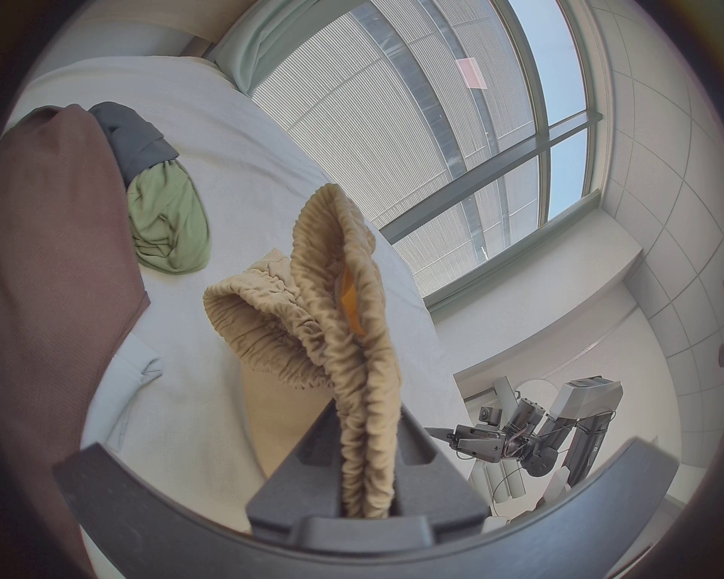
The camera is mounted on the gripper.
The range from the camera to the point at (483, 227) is 5 feet.
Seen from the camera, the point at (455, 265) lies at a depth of 6 feet.
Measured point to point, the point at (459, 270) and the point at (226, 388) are 7 feet apart.
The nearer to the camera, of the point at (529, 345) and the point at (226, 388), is the point at (226, 388).
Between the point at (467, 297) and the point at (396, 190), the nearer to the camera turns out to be the point at (396, 190).
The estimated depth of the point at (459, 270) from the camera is 6 feet.
